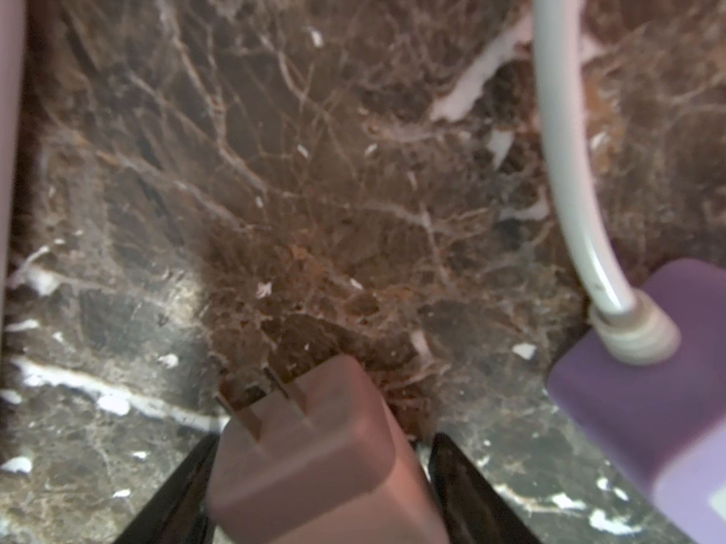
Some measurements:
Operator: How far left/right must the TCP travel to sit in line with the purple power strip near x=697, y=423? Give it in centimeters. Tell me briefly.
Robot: Probably 7.1 centimetres right.
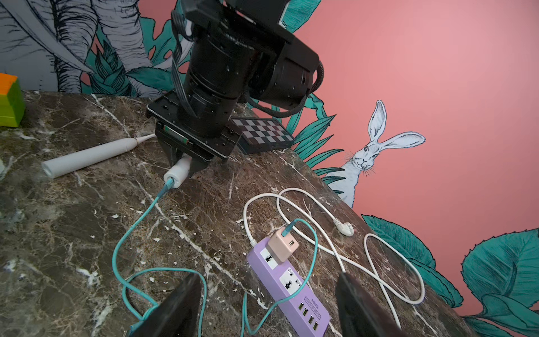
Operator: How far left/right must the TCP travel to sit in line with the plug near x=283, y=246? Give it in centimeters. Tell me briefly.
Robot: Probably 2.4 centimetres right.
